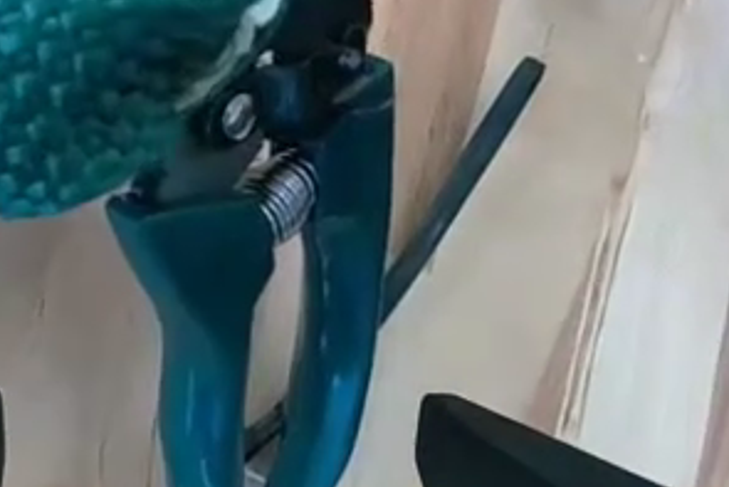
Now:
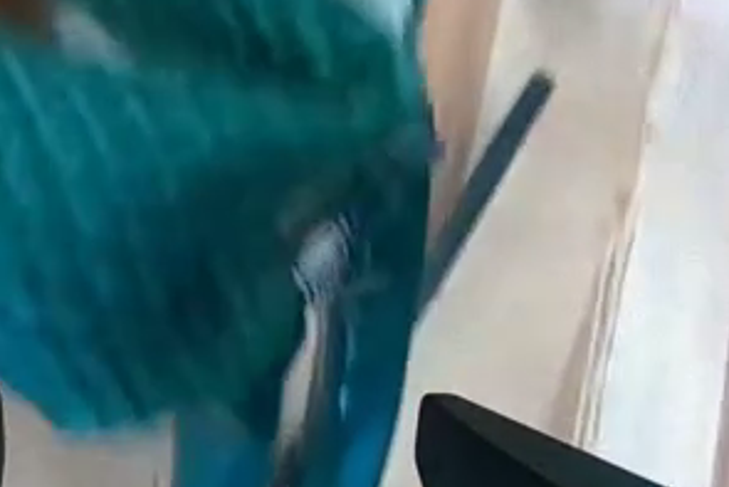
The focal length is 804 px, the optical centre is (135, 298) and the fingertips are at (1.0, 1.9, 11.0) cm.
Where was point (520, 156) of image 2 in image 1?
[514, 138]
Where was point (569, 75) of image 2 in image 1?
[564, 60]
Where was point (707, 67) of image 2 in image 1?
[711, 58]
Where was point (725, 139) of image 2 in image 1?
[726, 127]
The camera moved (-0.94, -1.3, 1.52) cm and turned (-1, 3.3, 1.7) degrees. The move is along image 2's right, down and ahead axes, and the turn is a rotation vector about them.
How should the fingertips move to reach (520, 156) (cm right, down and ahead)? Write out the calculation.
Match in image 1: (514, 138)
Lens distortion: small
With the camera's turn undone = (514, 138) rotated by (1, -3.3, -1.7) degrees = (455, 117)
Shift in x = 455 − 520 = -65 px
Pixels from centre = 455 − 135 = 320 px
Depth = (focal length × move right − pixels from centre × move ahead) ÷ shift = (804 × (-0.94) − 320 × 1.52) ÷ (-65) = (-755.76 − 486.4) ÷ (-65) = -1242.16 ÷ (-65) = 19.1 cm
Right of the camera = (x − centre x) × depth ÷ focal length = (520 − 135) × 19.1 ÷ 804 = 9.1 cm
Down from the camera = (y − centre y) × depth ÷ focal length = (156 − 298) × 19.1 ÷ 804 = -3.4 cm
From the fingertips = (right, down, depth) − fingertips = (9.1, -3.4, 19.1) − (1.0, 1.9, 11.0) = (8.1, -5.3, 8.1) cm
Would the fingertips close on that exact spot? no
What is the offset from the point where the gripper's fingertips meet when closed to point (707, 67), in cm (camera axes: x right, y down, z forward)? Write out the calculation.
Match in image 1: (711, 58)
Lens distortion: small
With the camera's turn undone = (711, 58) rotated by (1, -3.3, -1.7) degrees = (639, 36)
Shift in x = 639 − 707 = -68 px
Pixels from centre = 639 − 135 = 504 px
Depth = (focal length × move right − pixels from centre × move ahead) ÷ shift = (804 × (-0.94) − 504 × 1.52) ÷ (-68) = (-755.76 − 766.08) ÷ (-68) = -1521.84 ÷ (-68) = 22.4 cm
Right of the camera ≈ 16.2 cm
Down from the camera ≈ -6.5 cm
From the fingertips = (right, down, depth) − fingertips = (16.2, -6.5, 22.4) − (1.0, 1.9, 11.0) = (15.2, -8.4, 11.4) cm
Would the fingertips close on that exact spot? no
